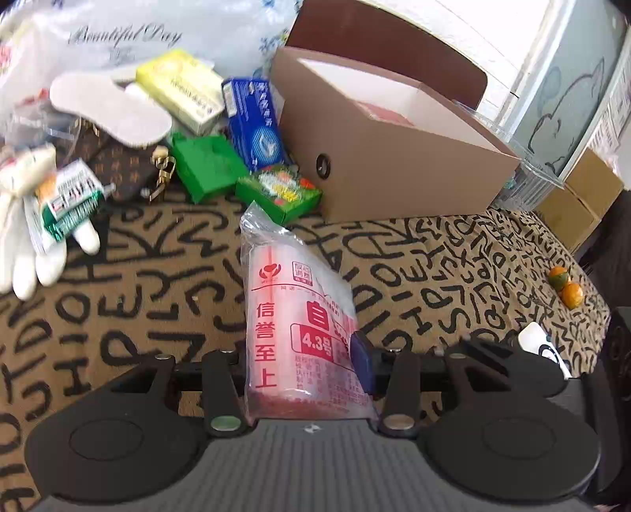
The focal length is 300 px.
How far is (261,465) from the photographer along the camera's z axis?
4.8 centimetres

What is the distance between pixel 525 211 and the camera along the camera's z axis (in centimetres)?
52.8

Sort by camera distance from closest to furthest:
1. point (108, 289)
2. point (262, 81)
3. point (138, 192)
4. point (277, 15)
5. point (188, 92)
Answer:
point (108, 289), point (138, 192), point (188, 92), point (262, 81), point (277, 15)

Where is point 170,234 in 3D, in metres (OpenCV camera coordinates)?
(-0.111, -0.026, 0.212)

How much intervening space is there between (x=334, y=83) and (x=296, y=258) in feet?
1.295

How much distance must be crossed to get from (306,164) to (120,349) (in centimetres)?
24.9

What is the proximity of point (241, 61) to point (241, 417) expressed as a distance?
1.440ft

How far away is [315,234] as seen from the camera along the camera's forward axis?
26.4cm

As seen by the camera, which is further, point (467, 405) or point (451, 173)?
point (451, 173)

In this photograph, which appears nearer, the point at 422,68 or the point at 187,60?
the point at 187,60

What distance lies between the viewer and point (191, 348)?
0.160 m

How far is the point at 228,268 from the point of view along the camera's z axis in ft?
0.682

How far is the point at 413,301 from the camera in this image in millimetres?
244

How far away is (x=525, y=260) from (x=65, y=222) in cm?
57.5

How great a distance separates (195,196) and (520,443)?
26.2 centimetres

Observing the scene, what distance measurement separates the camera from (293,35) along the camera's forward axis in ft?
1.087

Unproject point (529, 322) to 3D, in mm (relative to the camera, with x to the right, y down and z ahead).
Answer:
(253, 65, 266)

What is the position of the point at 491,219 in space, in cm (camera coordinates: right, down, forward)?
(30.5, -8.1, 42.4)

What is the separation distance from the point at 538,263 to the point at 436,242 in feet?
0.875

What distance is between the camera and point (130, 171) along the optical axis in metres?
0.210

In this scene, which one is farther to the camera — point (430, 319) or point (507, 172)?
point (507, 172)

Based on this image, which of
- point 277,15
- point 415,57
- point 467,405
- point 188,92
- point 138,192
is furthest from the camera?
point 415,57

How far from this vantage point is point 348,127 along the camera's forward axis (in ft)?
0.741
